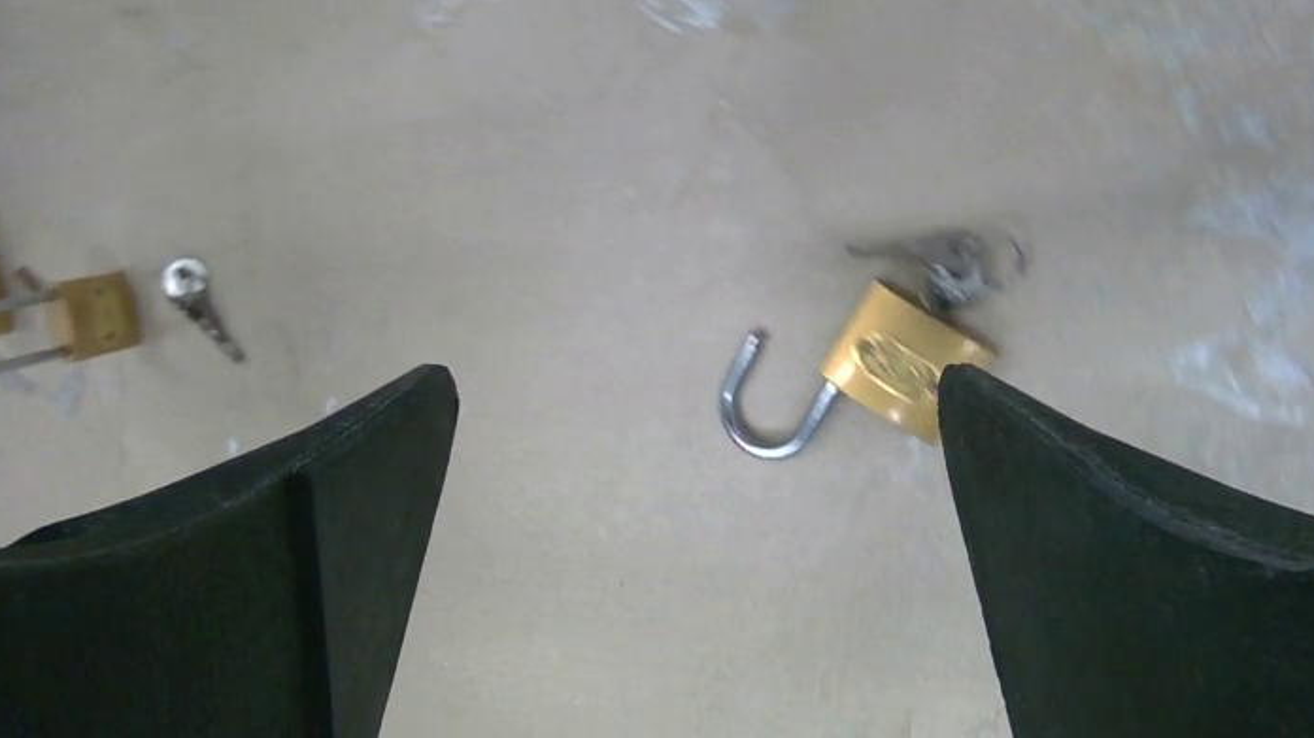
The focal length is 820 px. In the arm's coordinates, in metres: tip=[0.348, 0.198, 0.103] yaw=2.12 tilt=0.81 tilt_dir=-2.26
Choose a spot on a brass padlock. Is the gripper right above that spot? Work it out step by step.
Brass padlock: pixel (897, 346)
Going straight down, the gripper lands at: (803, 306)
Offset right in the picture ~ 0.028 m
Offset up in the picture ~ -0.008 m
Picture right, in the arm's axes = (cos(yaw), sin(yaw)) = (cos(2.12), sin(2.12)) = (-0.522, 0.853)
Picture up, in the arm's axes = (-sin(yaw), cos(yaw)) = (-0.853, -0.522)
Move = offset right * picture right + offset up * picture up = 0.028 * (-0.522, 0.853) + (-0.008) * (-0.853, -0.522) = (-0.008, 0.028) m
New position = tip + move = (0.348, 0.198) + (-0.008, 0.028) = (0.340, 0.226) m
Distance to move = sqrt((-0.008)**2 + 0.028**2) = 0.029 m
Lined up (within 0.02 m)? 0.029 >= 0.02, so no
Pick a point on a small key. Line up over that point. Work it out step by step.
Small key: pixel (185, 276)
Going straight down, the gripper lands at: (803, 306)
Offset right in the picture ~ -0.235 m
Offset up in the picture ~ 0.002 m
Picture right, in the arm's axes = (cos(yaw), sin(yaw)) = (cos(2.12), sin(2.12)) = (-0.522, 0.853)
Picture up, in the arm's axes = (-sin(yaw), cos(yaw)) = (-0.853, -0.522)
Move = offset right * picture right + offset up * picture up = -0.235 * (-0.522, 0.853) + 0.002 * (-0.853, -0.522) = (0.121, -0.201) m
New position = tip + move = (0.348, 0.198) + (0.121, -0.201) = (0.469, -0.003) m
Distance to move = sqrt(0.121**2 + (-0.201)**2) = 0.235 m
Lined up already (within 0.02 m)? 0.235 >= 0.02, so no
